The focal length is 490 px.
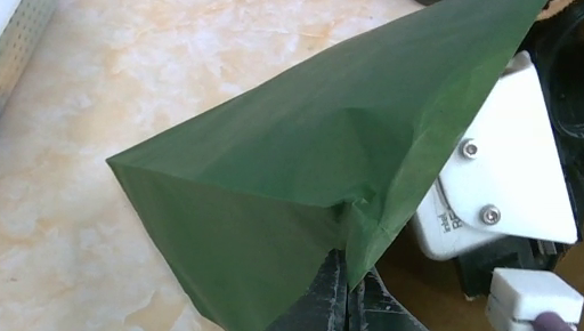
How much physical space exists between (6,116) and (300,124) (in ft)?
1.160

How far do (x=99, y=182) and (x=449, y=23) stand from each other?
0.327 meters

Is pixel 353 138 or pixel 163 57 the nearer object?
pixel 353 138

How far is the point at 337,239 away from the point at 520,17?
7.8cm

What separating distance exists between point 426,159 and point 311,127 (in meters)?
0.048

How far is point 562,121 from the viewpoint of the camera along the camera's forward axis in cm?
17.4

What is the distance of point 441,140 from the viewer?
122mm

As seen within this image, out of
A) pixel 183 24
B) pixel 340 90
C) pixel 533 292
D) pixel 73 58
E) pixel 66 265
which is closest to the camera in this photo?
pixel 533 292

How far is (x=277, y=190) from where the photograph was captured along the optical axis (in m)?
0.156

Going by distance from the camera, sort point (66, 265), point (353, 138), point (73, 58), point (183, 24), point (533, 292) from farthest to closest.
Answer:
1. point (183, 24)
2. point (73, 58)
3. point (66, 265)
4. point (353, 138)
5. point (533, 292)

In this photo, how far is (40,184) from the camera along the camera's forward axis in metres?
0.401

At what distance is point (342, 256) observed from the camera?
134 millimetres

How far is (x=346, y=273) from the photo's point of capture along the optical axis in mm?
121

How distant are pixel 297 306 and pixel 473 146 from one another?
6.5 centimetres

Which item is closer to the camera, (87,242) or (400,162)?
(400,162)

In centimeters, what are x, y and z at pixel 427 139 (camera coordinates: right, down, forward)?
(3.4, -0.6, 12.1)

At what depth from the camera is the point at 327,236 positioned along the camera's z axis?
0.459 ft

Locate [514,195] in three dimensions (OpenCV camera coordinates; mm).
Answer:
(61, 8, 129)

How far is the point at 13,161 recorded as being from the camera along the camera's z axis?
0.409 metres

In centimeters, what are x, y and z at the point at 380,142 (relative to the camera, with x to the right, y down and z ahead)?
(2.4, -0.6, 13.1)

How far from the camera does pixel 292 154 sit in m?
0.160

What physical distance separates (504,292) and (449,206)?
27 millimetres

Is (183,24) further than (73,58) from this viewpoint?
Yes
